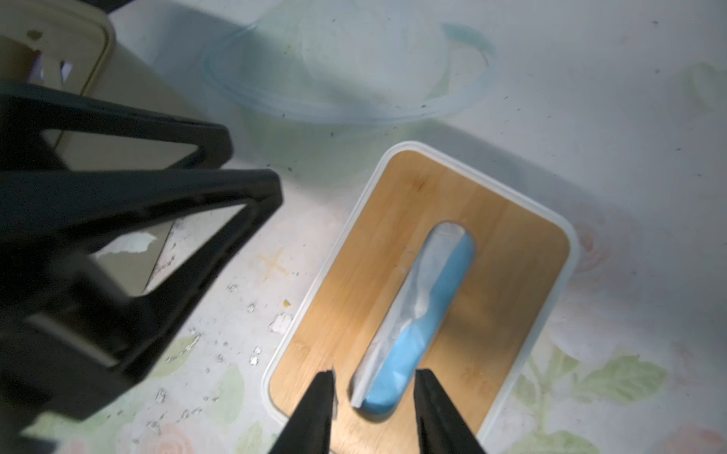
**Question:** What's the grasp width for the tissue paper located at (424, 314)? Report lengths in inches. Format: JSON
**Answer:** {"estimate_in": 1.1}

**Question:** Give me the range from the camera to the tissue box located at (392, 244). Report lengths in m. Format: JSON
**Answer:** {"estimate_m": 0.154}

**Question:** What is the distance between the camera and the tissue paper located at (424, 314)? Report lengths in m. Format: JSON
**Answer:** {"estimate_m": 0.146}

